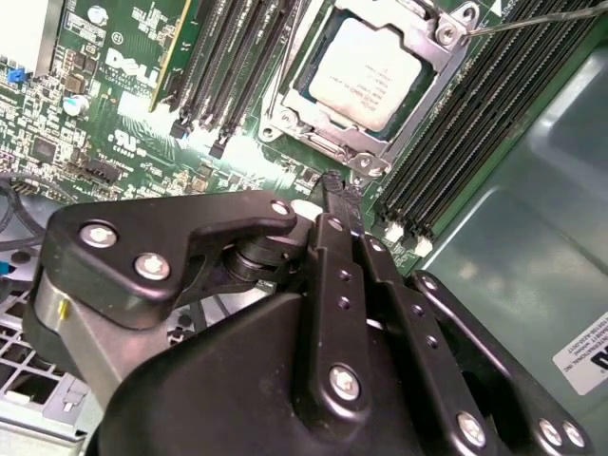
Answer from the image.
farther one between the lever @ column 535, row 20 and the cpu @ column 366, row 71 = cpu
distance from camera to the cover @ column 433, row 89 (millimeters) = 185
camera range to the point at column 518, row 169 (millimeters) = 193
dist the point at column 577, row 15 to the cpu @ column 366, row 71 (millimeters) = 81
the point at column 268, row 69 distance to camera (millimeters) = 181
